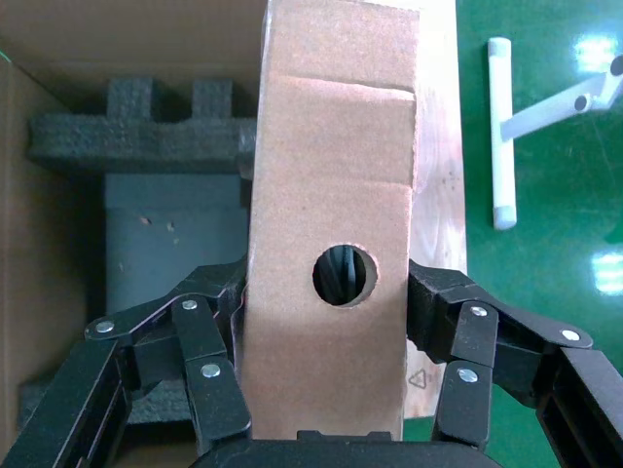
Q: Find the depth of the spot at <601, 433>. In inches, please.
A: 3.3 in
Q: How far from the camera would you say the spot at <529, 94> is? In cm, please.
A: 123.7 cm
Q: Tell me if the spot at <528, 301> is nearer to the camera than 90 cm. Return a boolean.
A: false
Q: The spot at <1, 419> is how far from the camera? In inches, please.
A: 13.9 in
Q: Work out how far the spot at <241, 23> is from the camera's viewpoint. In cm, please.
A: 35.3 cm
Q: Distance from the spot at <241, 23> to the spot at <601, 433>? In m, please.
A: 0.363 m
